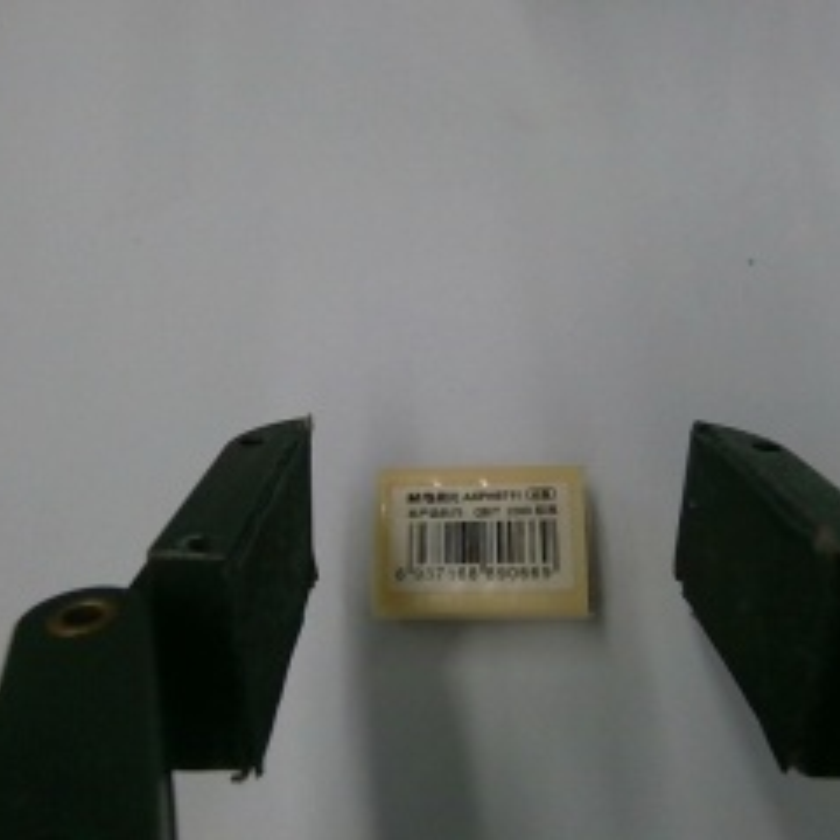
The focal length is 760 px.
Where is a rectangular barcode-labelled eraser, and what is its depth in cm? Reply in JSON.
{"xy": [481, 526], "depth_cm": 11.6}
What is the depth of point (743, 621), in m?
0.08
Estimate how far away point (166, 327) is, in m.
0.15
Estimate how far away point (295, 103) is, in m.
0.17
